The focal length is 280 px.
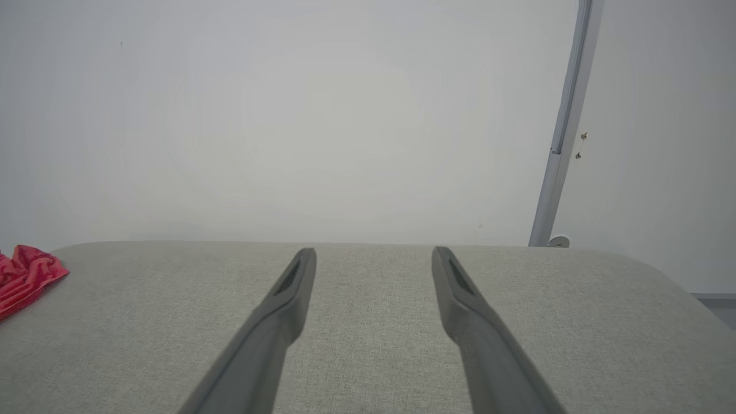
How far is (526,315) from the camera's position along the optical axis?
292mm

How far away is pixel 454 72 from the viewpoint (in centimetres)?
46.4

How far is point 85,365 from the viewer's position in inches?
10.57

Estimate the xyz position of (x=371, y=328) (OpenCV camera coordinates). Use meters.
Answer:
(0.005, 0.122, 0.286)

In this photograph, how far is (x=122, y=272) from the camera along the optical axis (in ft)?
1.397

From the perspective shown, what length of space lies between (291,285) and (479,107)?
0.489 m

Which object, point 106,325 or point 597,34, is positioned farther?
point 597,34

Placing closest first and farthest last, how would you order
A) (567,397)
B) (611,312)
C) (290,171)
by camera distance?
(567,397) → (611,312) → (290,171)

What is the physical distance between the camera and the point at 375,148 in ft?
1.746

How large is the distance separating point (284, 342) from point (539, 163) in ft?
1.829

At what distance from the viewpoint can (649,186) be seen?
1.834ft

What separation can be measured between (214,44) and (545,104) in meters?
0.574

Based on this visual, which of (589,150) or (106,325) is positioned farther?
(589,150)

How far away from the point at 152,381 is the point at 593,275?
50.0cm

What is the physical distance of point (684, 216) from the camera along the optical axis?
573 mm

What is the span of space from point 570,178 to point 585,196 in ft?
0.183

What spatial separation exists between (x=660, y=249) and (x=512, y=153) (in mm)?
455

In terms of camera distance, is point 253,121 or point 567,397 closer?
point 567,397

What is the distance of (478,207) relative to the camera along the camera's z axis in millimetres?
557

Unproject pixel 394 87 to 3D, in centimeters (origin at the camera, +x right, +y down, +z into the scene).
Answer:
(4.7, -20.5, 48.4)

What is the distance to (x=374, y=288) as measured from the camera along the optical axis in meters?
0.339

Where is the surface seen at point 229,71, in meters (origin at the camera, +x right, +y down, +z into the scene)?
(-0.243, -0.242, 0.498)

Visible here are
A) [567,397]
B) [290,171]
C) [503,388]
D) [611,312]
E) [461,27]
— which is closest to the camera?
[503,388]
